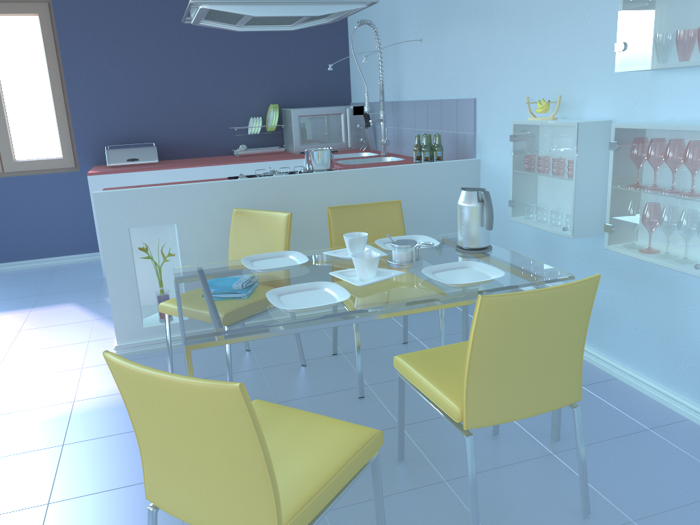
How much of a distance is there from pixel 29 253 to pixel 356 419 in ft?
11.8

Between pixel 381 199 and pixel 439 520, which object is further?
pixel 381 199

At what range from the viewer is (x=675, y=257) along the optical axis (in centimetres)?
192

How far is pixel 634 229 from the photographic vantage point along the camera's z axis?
2071 millimetres

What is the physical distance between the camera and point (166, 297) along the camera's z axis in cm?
296

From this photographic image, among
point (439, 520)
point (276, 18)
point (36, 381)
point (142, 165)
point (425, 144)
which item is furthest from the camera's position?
point (142, 165)

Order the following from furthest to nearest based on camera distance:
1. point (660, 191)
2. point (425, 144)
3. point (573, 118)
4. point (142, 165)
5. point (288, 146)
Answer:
point (288, 146), point (142, 165), point (425, 144), point (573, 118), point (660, 191)

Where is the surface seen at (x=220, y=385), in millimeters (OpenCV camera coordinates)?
(-217, 206, 1017)

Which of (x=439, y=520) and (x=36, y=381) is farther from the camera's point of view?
(x=36, y=381)

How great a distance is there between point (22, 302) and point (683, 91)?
3.80 m

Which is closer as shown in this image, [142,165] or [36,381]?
[36,381]

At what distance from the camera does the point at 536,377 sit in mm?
1539

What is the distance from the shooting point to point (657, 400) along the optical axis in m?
2.27

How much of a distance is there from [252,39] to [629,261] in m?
3.62

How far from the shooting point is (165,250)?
10.6ft

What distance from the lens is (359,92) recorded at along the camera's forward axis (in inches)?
197

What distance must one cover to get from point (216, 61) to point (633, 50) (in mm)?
3595

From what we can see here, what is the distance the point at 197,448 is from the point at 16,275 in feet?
13.4

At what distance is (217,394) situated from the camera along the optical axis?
3.37 feet

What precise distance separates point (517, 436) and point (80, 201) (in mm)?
3943

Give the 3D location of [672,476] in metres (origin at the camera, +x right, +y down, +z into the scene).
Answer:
(0.97, 0.65, 1.83)

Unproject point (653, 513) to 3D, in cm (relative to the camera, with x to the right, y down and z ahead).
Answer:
(84, 69, 168)

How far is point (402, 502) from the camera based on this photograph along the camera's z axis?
1776 millimetres
